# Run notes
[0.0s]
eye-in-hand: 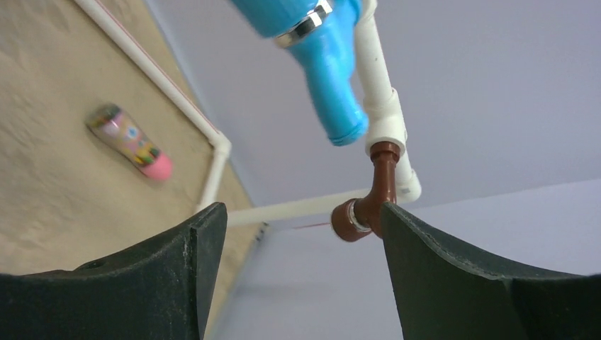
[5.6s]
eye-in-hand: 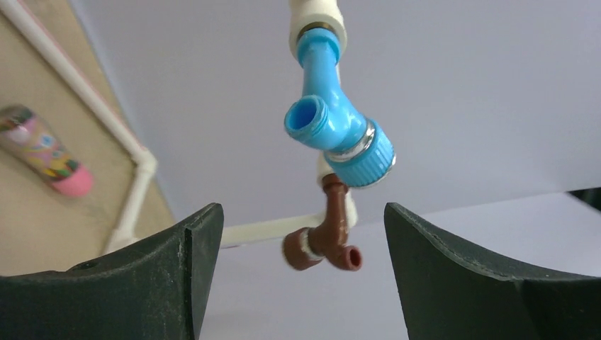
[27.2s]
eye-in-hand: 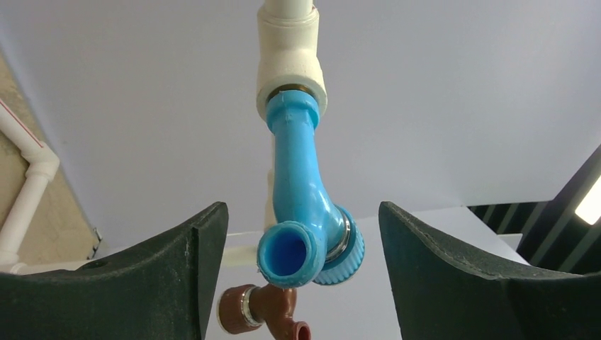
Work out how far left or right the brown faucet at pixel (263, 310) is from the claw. 3.1 centimetres to the left.
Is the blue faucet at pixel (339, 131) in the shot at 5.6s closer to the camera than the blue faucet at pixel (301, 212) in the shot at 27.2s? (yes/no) No.
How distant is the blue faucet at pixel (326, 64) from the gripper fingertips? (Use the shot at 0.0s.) 6.6 centimetres.
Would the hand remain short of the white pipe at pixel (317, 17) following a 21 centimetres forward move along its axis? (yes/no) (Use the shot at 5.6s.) No.
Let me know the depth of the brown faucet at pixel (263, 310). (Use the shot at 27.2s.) 23.7 centimetres.
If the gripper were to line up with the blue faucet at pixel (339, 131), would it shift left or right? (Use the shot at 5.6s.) Right.
